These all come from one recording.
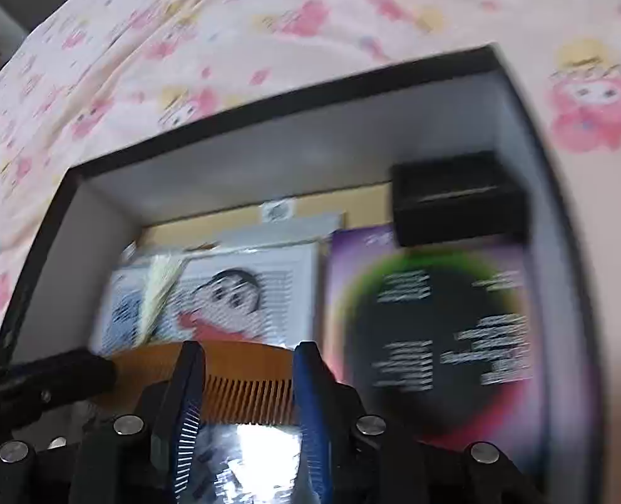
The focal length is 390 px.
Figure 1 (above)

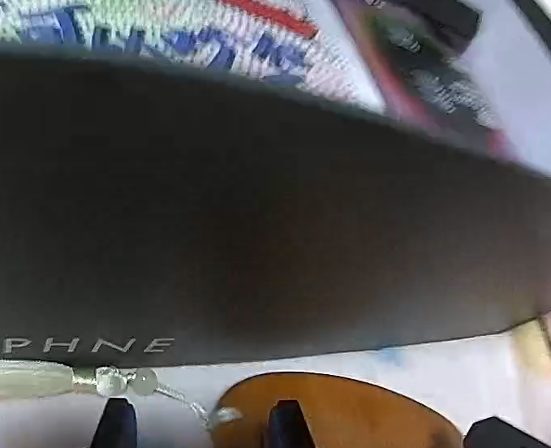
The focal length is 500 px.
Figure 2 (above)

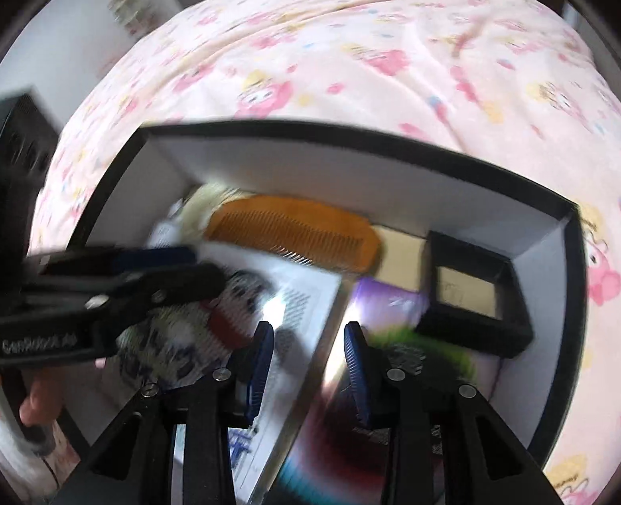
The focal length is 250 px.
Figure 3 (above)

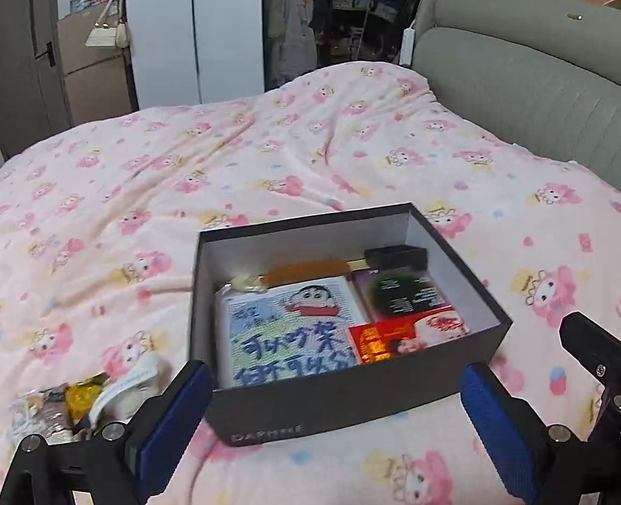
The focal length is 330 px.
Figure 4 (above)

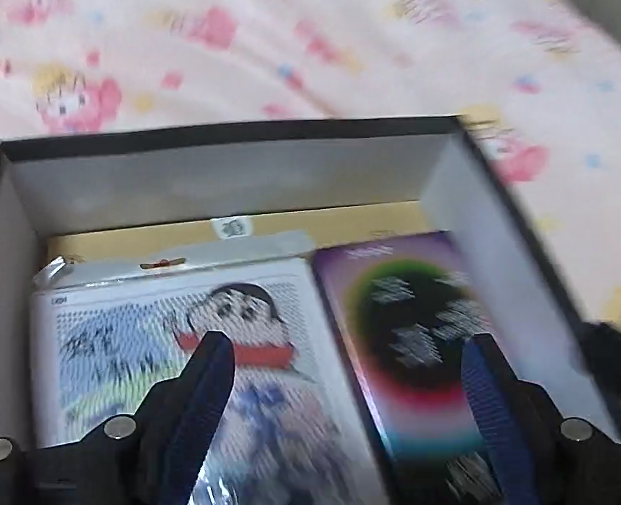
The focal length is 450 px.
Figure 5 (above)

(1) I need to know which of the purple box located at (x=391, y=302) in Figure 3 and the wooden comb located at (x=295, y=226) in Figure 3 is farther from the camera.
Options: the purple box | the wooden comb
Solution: the wooden comb
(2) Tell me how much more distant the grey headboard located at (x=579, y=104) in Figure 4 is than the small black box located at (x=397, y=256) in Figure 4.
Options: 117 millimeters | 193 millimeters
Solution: 117 millimeters
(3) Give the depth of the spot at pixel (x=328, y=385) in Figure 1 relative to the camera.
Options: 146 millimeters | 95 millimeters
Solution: 95 millimeters
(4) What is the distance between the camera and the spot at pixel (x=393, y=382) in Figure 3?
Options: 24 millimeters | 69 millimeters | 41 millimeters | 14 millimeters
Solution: 69 millimeters
